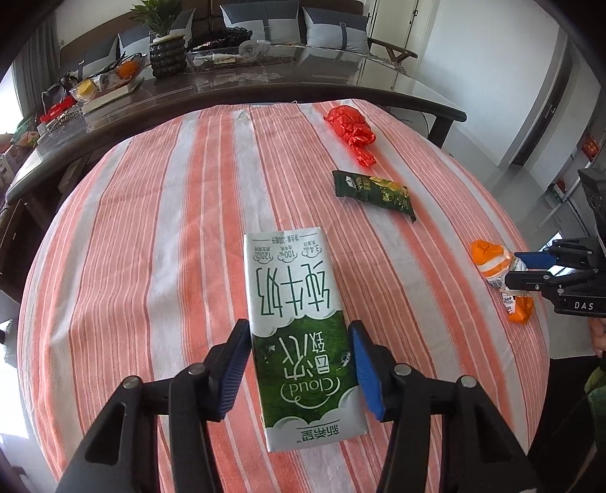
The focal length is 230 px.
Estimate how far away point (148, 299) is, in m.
0.141
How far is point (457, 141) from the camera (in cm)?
146.9
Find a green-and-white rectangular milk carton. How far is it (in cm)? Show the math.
Position in the image: (299, 325)
Edges: (252, 344), (346, 330)
Apparent size = √((346 - 252)² + (344 - 330)²) = 95 px
Physical size ≈ 4.5 cm
Depth = focal length × physical size / apparent size = 230 × 4.5 / 95 = 10.9 cm
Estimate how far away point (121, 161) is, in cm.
21.9
